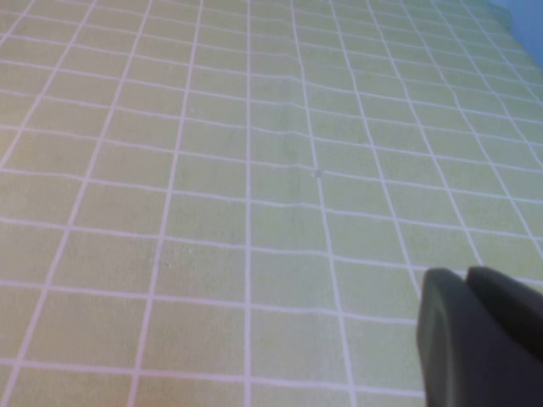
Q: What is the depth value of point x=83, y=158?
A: 35 cm
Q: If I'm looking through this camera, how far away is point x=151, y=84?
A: 43 cm
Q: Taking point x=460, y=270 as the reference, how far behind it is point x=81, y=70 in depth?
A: 6 cm
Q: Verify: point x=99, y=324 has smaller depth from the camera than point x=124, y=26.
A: Yep
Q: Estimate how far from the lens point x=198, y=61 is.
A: 47 cm
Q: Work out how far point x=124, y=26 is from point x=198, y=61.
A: 8 cm
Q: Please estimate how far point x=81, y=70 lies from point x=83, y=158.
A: 10 cm
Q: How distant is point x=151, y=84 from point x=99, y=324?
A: 23 cm
